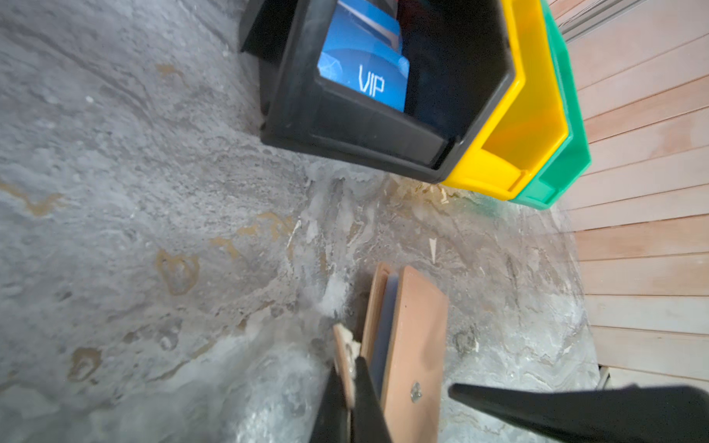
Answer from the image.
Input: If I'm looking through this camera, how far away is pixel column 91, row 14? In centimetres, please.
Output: Roughly 9.0 centimetres.
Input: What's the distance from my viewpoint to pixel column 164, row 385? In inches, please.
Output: Pixel column 164, row 385 sits about 3.4 inches away.
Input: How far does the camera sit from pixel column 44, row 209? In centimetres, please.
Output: 7.5 centimetres from the camera.
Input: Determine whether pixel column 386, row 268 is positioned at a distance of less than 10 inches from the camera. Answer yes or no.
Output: Yes.
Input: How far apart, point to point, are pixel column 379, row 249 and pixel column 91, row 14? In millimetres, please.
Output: Best guess: 158 millimetres.
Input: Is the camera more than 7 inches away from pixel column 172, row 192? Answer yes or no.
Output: No.
